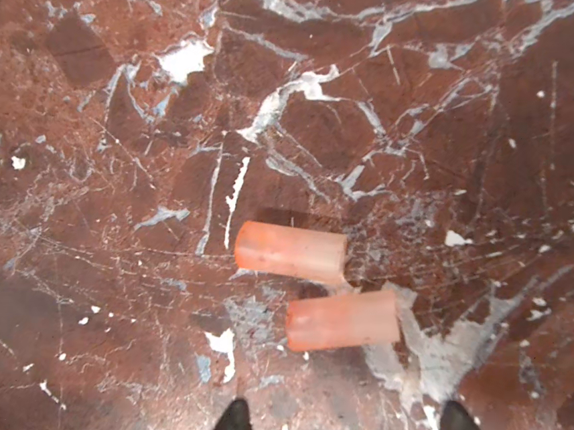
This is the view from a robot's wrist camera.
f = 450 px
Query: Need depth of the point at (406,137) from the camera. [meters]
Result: 0.154
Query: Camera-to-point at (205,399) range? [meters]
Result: 0.171
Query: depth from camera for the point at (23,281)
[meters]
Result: 0.192
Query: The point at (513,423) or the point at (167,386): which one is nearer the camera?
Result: point at (513,423)
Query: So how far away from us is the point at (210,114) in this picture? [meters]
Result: 0.174
